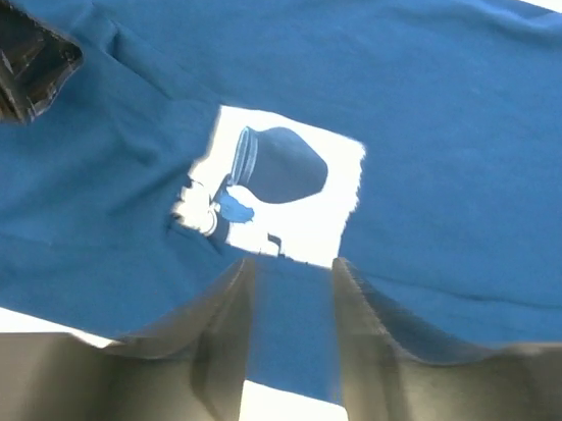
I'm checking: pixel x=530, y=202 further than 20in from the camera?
no
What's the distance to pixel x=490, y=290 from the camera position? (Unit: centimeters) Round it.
roughly 27cm
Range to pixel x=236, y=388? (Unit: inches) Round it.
roughly 4in
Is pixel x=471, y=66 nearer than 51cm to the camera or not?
yes
